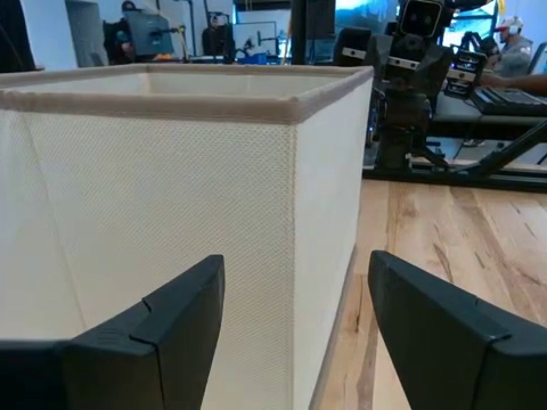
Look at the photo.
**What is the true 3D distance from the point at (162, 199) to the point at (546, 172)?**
701 millimetres

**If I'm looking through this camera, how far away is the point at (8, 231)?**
219 millimetres

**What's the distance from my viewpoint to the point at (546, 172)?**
639 millimetres

